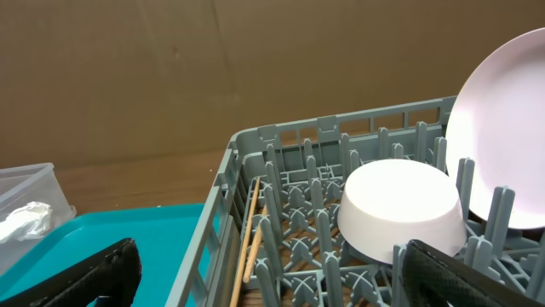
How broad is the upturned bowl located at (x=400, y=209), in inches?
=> roughly 4.2 in
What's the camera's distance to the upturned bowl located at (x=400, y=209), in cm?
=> roughly 23.4 cm
